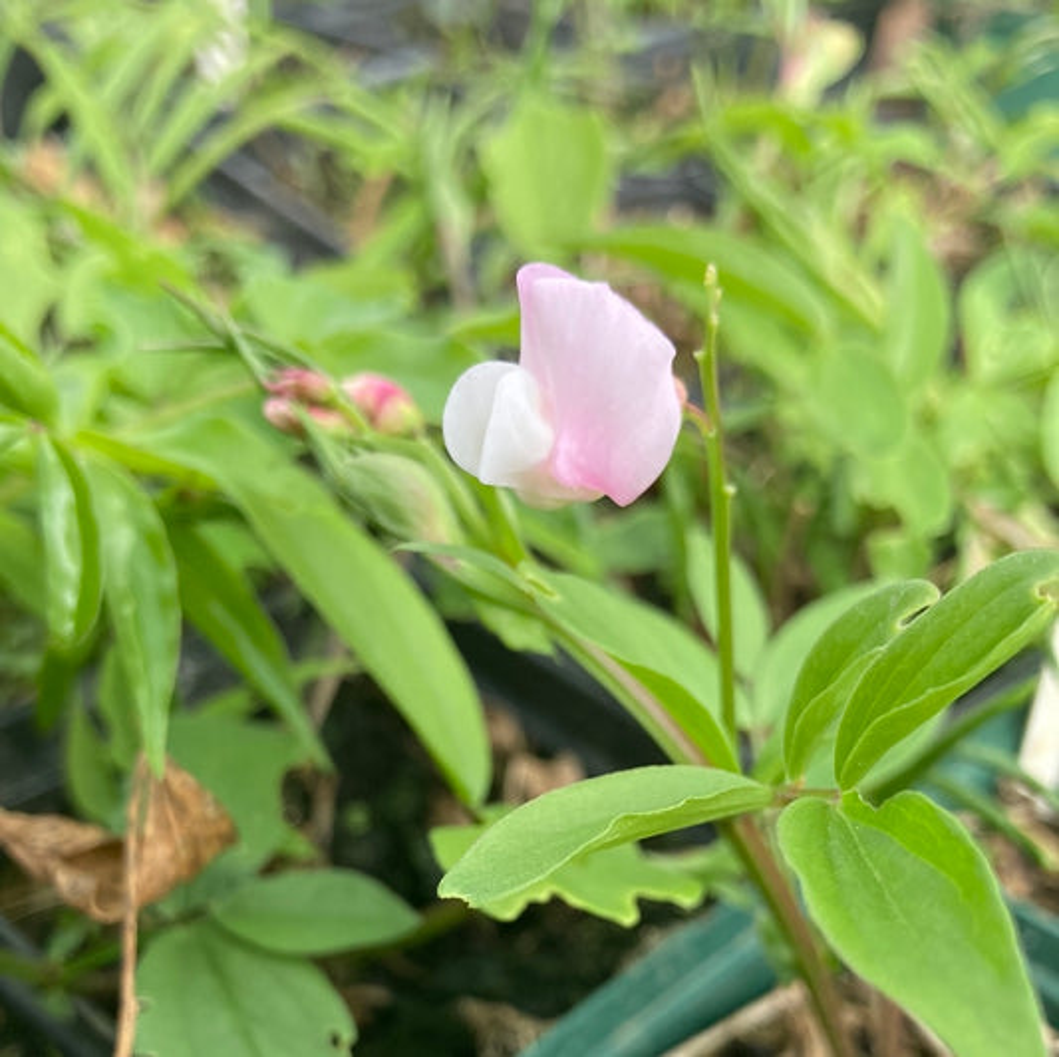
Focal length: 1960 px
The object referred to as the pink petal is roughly 0.020 m long.
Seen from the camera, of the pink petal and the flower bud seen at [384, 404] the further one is the flower bud.
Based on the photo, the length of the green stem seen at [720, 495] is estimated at 0.041 m.
